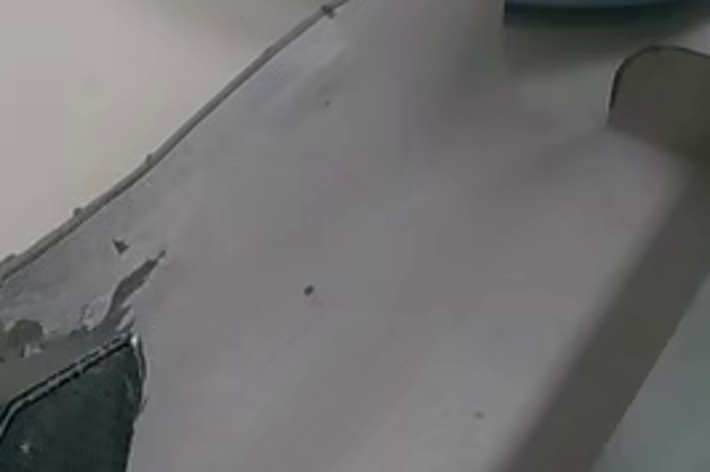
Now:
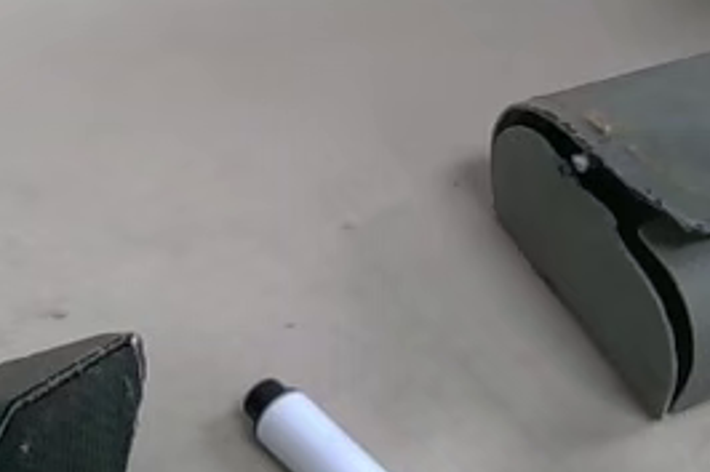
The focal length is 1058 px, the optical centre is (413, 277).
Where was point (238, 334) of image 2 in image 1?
out of view
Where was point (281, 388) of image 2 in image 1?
out of view
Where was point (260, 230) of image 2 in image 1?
out of view
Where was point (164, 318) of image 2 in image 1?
out of view
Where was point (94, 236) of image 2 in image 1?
out of view
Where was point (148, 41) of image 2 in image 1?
out of view
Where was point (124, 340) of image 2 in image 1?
on the gripper
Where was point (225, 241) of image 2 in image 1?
out of view
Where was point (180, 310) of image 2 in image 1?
out of view
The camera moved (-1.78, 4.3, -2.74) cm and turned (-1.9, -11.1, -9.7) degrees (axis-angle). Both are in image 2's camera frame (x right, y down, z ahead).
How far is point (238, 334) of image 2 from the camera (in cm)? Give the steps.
Same point in image 1: out of view, so can't triangulate
Depth by eye ≈ 17.7 cm
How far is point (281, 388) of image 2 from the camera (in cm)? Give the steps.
Same point in image 1: out of view, so can't triangulate
Depth by eye ≈ 16.1 cm
